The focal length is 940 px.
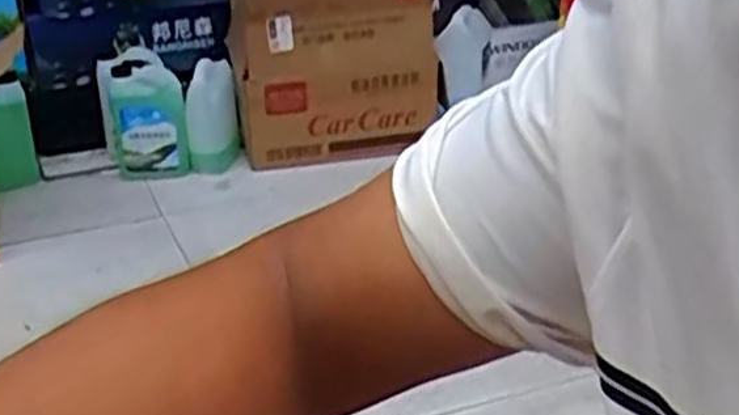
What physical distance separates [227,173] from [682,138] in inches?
64.91

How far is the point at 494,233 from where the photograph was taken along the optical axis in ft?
1.026

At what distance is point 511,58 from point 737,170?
6.492 feet

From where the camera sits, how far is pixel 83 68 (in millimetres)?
1856

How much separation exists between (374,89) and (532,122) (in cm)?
160.0

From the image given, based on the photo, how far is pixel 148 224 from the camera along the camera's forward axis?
5.741 feet

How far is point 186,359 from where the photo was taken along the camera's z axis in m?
0.303

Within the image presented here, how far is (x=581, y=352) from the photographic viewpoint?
33.1 centimetres

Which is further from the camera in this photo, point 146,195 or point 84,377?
point 146,195

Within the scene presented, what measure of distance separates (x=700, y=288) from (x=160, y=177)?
5.384 ft

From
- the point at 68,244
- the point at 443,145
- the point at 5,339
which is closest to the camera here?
the point at 443,145

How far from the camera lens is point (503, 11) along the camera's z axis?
2191 millimetres

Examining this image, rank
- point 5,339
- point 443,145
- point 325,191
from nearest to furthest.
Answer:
point 443,145, point 5,339, point 325,191

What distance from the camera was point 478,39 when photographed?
2054mm

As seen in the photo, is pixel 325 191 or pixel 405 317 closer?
pixel 405 317

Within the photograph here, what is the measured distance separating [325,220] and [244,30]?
4.867 feet

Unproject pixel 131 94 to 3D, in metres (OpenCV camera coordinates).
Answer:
(-0.458, -0.217, 1.798)

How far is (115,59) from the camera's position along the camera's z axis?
181.1 cm

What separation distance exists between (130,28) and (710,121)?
169.6 cm

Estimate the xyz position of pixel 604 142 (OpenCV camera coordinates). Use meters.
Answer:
(0.073, -0.020, 0.291)

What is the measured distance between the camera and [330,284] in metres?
0.342

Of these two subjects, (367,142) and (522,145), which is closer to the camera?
(522,145)

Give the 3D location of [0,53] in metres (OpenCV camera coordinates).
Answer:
(-0.649, -0.272, 1.639)
